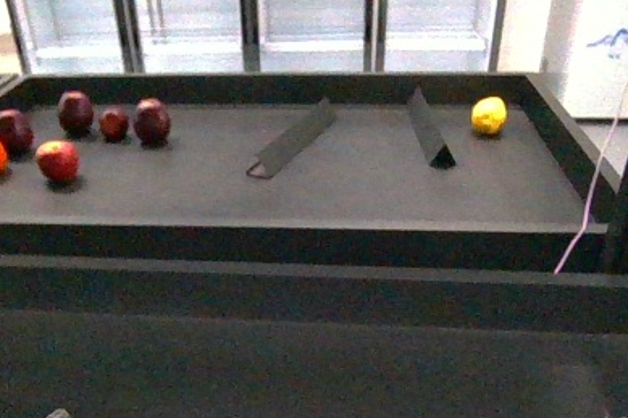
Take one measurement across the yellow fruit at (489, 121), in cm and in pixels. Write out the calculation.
True size ≈ 8.3 cm
Endpoints: (489, 97), (489, 137)
Size in the image = 137 − 97 = 40 px
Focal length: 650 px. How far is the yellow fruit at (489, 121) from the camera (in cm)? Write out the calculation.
Depth = focal length × true size / size in the image = 650 × 8.3 / 40 = 134.9 cm
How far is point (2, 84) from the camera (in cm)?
151.1
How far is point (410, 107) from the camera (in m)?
1.483
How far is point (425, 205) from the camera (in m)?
1.080
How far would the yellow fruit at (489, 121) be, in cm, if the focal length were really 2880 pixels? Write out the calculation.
Depth = focal length × true size / size in the image = 2880 × 8.3 / 40 = 597.6 cm
